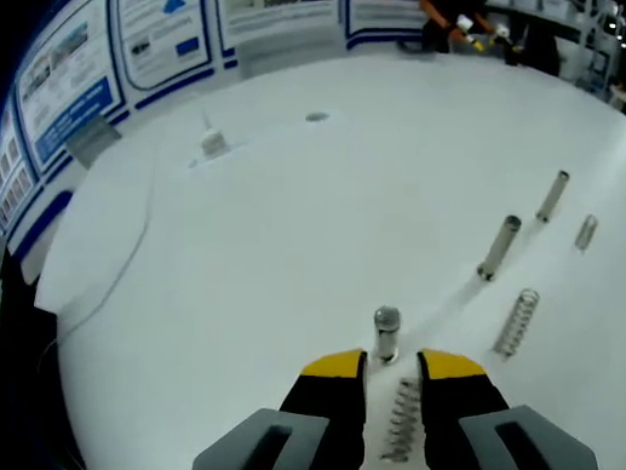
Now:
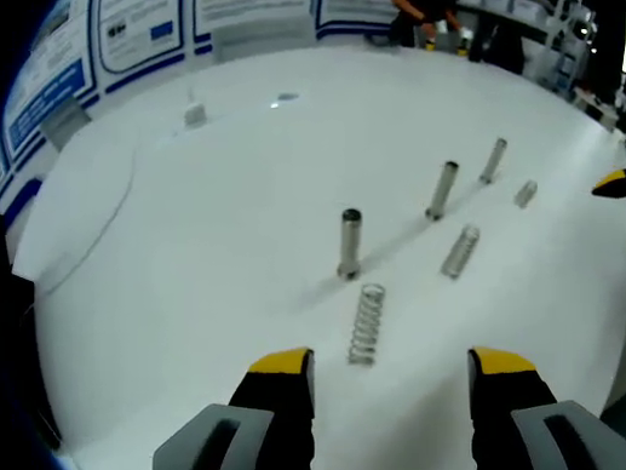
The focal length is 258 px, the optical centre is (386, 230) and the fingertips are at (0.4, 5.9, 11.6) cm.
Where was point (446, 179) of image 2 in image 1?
[504, 238]
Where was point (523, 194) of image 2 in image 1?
[584, 233]
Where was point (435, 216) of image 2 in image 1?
[488, 274]
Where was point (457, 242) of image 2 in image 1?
[513, 309]
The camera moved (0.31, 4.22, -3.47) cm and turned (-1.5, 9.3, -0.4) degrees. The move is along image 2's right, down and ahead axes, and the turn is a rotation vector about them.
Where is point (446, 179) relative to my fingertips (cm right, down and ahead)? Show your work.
Match in image 1: (504, 238)
Lens distortion: small
Without the rotation = (504, 238) rotated by (1.5, -9.3, 0.4) degrees = (456, 232)
Parallax in y = 232 - 179 = 53 px
Pixels from centre = 232 - 230 = 2 px
Depth = (focal length * move down - pixels from centre * move ahead) / parallax = (258 * 4.22 - 2 * (-3.47)) / 53 = (1088.76 - (-6.94)) / 53 = 1095.7 / 53 = 20.7 cm
Right of the camera ~ 5.0 cm
Down from the camera ~ -4.2 cm
From the fingertips = (right, down, depth) - fingertips = (5.0, -4.2, 20.7) - (0.4, 5.9, 11.6) = (4.6, -10.1, 9.1) cm
Is that point where the fingertips would close? no
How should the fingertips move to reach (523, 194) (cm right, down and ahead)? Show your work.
Match in image 1: (584, 233)
Lens distortion: too large to triangulate
Depth by eye ~ 27.3 cm
Right of the camera ~ 16.3 cm
Down from the camera ~ -4.3 cm
From the fingertips = (right, down, depth) - fingertips = (16.3, -4.3, 27.3) - (0.4, 5.9, 11.6) = (15.9, -10.2, 15.7) cm
Is that point where the fingertips would close? no
